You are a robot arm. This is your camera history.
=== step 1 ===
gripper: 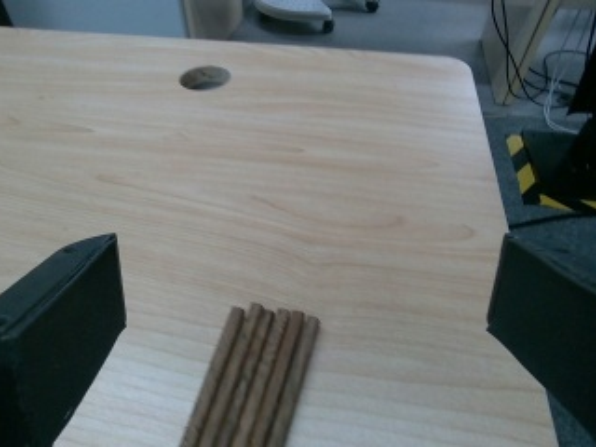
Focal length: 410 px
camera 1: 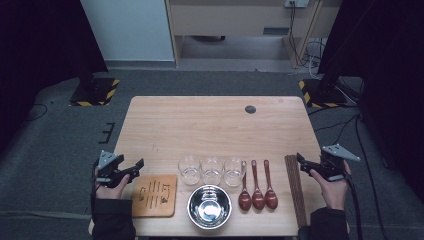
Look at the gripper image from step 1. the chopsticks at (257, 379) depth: 18 centimetres
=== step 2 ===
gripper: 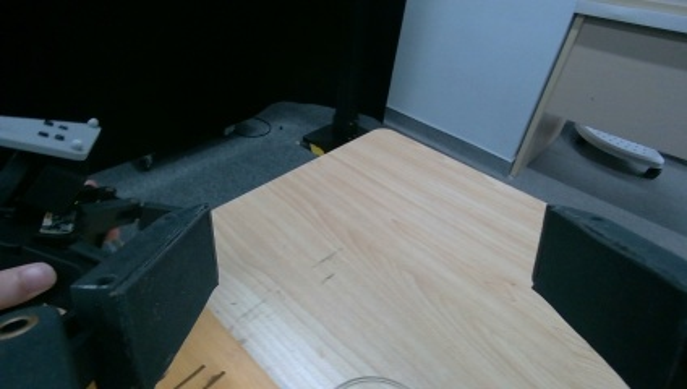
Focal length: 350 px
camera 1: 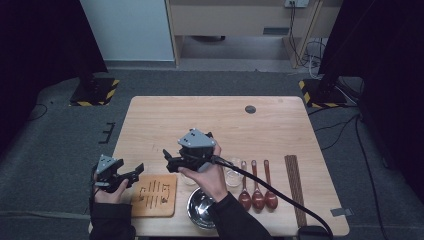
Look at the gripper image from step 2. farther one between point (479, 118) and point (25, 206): point (479, 118)
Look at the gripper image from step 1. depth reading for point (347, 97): 36 centimetres
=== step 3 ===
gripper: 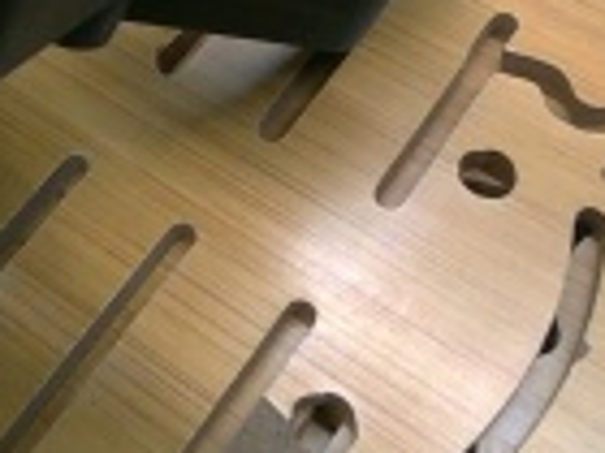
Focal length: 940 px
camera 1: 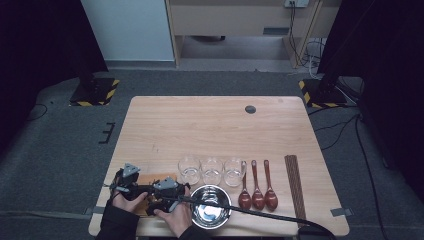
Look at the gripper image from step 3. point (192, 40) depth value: 10 centimetres
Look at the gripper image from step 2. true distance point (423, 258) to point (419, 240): 3 centimetres
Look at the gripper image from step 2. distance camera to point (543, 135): 161 centimetres
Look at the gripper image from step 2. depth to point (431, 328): 32 centimetres
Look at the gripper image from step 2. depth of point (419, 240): 41 centimetres
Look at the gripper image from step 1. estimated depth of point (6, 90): 37 centimetres
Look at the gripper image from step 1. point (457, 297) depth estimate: 22 centimetres
